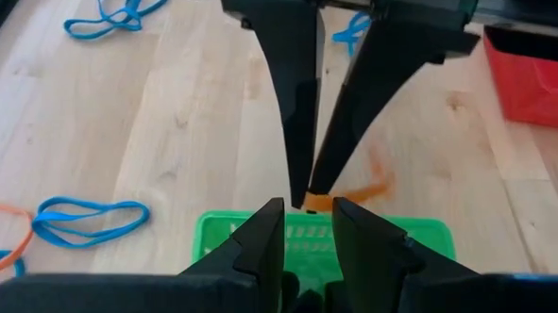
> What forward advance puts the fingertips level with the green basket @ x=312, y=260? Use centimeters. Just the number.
8.9
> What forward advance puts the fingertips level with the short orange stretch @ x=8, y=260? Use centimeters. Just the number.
7.2
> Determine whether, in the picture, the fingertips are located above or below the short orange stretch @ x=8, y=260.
above
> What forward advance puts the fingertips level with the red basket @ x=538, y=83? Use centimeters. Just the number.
16.9
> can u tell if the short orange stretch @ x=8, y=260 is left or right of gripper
left
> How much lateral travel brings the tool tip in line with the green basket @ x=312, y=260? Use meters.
right: 0.011
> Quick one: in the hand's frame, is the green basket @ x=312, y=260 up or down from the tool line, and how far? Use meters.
down: 0.088
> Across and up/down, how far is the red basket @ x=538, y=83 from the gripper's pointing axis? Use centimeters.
right: 20.7, up: 3.1
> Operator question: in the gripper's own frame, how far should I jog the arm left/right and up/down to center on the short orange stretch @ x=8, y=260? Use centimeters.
left: 19.5, down: 7.6
